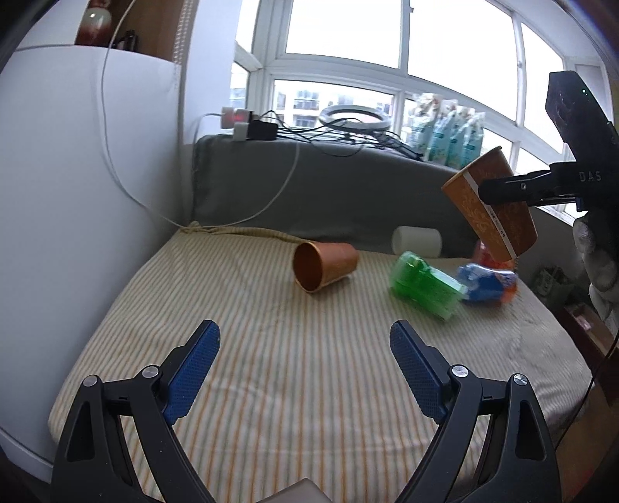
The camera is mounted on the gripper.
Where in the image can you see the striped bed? x=271, y=368
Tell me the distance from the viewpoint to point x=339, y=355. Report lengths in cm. 25.2
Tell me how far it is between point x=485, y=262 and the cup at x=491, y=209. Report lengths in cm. 32.0
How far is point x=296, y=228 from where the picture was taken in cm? 51.2
